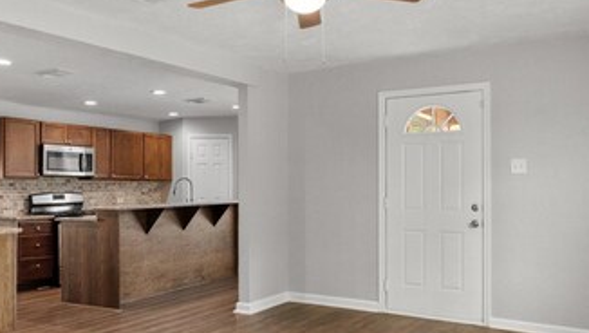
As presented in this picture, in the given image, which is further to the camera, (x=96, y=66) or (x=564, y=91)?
(x=96, y=66)

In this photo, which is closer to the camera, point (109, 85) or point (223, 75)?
point (223, 75)

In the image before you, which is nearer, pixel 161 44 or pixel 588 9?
pixel 588 9

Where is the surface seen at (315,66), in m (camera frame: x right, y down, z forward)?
(0.21, -0.96, 5.45)

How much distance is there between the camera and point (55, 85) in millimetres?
6365

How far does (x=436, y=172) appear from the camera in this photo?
4.91m

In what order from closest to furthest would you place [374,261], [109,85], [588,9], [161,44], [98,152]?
[588,9], [161,44], [374,261], [109,85], [98,152]

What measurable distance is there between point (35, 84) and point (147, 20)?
2.85 meters

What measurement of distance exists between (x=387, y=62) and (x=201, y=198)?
5049 millimetres

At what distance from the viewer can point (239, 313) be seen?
5.19 metres

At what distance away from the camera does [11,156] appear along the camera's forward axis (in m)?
7.15

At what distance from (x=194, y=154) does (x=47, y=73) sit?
378 centimetres

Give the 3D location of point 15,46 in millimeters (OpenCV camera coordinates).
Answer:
(-2290, -978, 4760)

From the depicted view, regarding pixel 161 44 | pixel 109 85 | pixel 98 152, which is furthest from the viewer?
pixel 98 152

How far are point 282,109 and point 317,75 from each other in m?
0.49

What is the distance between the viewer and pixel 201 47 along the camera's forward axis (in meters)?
4.74

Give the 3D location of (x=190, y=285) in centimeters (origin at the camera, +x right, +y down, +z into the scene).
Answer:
(-123, 142, 662)

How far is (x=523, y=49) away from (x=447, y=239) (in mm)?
1703

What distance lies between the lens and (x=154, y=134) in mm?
8966

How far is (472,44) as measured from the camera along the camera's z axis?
181 inches

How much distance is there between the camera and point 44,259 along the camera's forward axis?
6900 millimetres

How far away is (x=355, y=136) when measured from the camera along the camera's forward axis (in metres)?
5.36

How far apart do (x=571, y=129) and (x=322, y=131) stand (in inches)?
90.0
